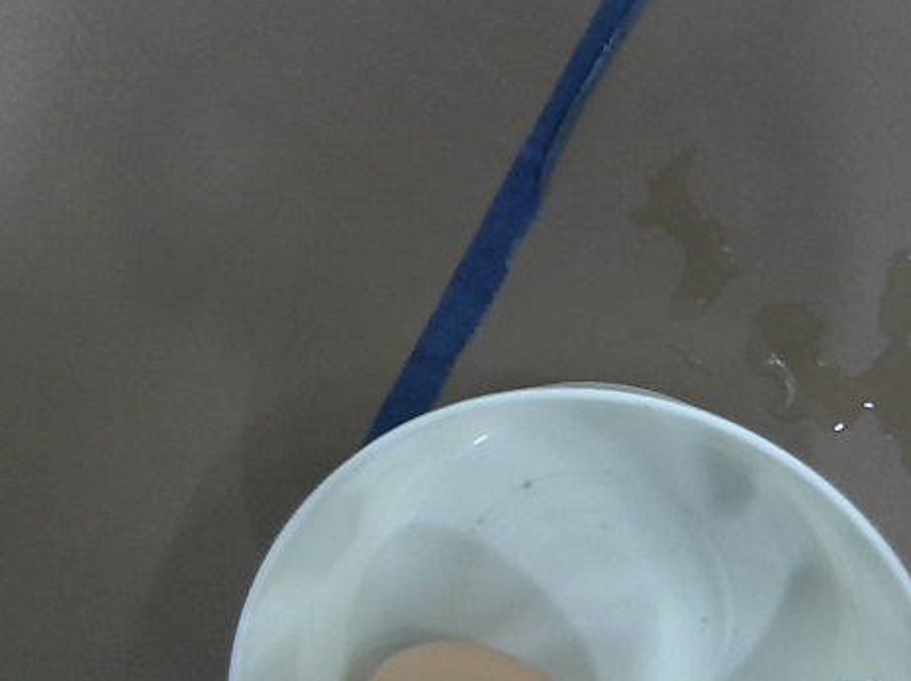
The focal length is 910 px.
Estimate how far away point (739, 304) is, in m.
0.19
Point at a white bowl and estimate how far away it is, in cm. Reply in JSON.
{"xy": [612, 537], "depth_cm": 19.3}
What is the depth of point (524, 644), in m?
0.20
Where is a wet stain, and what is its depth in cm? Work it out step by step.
Position in the image: (669, 212)
Endpoints: (658, 173), (708, 304)
Size in the image = sqrt((708 - 658)^2 + (304 - 173)^2) = 140 px
Real size: about 2.9 cm
Depth = focal length * real size / size in the image = 910 * 2.9 / 140 = 18.9 cm
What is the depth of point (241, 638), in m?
0.16
